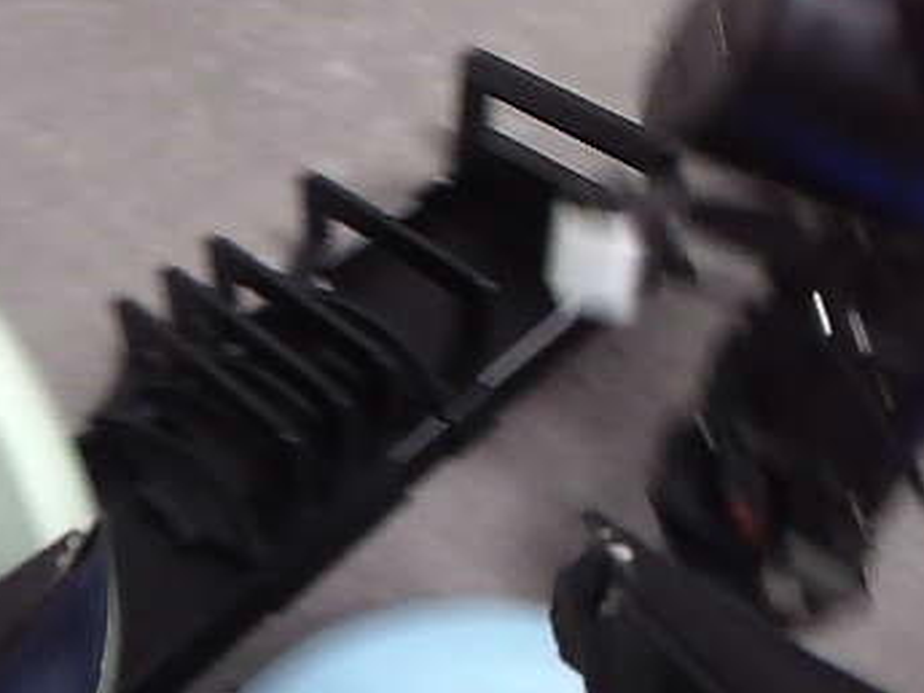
I need to line up with the rack at x=350, y=363. How far sideways in centimeters? right by 0.3 centimetres
How far must the jaws travel forward to reach the level of the rack at x=350, y=363 in centimeters? about 30.1 centimetres
